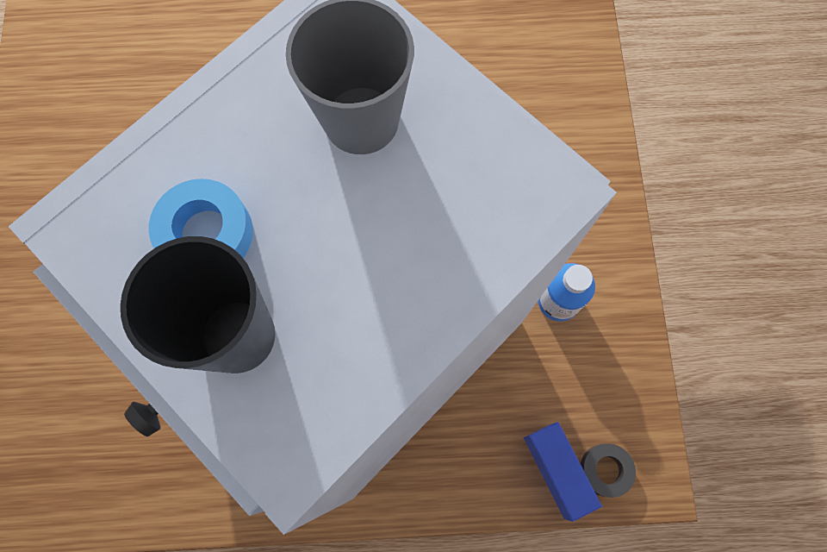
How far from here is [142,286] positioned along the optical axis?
1.102 feet

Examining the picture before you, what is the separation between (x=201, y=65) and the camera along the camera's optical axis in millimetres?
944

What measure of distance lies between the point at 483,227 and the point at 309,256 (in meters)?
0.12

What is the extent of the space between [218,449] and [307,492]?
59 millimetres

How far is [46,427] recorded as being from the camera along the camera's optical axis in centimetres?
80.6

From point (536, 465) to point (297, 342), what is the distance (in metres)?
0.47

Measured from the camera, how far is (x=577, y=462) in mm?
744

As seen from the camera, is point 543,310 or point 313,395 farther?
point 543,310

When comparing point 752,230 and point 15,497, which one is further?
point 752,230

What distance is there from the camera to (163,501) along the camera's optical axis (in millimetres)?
781

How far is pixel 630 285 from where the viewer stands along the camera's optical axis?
850 mm

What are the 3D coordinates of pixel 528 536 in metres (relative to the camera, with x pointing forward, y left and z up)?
(1.367, -0.238, -0.538)

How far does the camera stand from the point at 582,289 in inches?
29.00

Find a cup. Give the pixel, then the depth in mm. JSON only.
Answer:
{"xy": [352, 70], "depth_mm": 439}

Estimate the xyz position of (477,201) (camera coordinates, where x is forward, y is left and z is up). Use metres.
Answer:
(0.437, -0.042, 0.049)

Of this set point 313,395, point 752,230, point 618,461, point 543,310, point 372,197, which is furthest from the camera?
point 752,230

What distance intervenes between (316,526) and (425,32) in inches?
22.35

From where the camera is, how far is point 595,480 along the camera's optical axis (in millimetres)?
766
